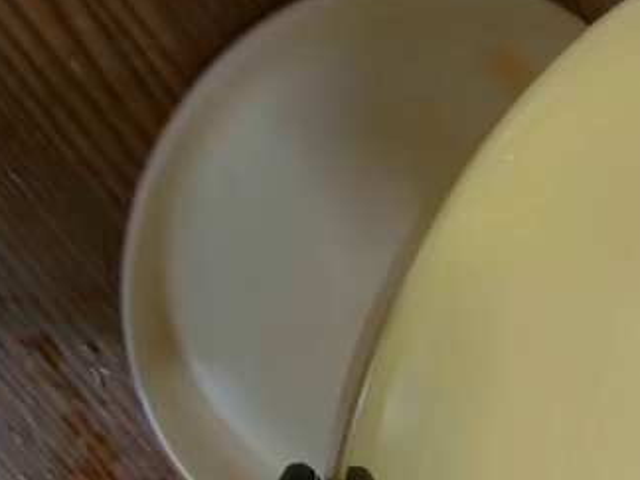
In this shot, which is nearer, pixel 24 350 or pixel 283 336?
pixel 24 350

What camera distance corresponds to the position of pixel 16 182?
0.591 ft

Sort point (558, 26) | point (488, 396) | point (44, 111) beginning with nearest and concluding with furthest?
point (488, 396), point (44, 111), point (558, 26)

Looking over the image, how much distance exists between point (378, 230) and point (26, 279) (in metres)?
0.110

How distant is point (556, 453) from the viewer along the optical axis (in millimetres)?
115

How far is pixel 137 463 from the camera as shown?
0.204m

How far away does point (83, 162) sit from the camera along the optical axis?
184 mm

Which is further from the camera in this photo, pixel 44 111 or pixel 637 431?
pixel 44 111

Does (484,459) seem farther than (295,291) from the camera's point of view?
No

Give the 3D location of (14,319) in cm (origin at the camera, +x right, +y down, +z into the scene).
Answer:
(-8.9, 2.3, 18.6)

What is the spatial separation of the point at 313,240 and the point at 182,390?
6.3 centimetres

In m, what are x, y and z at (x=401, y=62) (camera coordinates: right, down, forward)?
(0.026, -0.056, 0.206)

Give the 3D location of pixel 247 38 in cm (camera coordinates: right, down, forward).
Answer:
(-2.0, -5.6, 18.2)

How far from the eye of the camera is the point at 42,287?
187 millimetres

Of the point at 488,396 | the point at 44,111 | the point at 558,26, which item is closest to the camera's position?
the point at 488,396

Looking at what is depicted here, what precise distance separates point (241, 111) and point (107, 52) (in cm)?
4.0

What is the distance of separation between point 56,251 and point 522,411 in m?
0.138

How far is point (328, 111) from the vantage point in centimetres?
20.3

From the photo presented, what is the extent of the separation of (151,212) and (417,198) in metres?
0.088

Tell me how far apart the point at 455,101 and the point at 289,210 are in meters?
0.066

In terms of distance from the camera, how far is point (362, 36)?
19.5 cm

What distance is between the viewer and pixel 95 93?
0.596ft

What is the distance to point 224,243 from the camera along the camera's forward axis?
0.201m
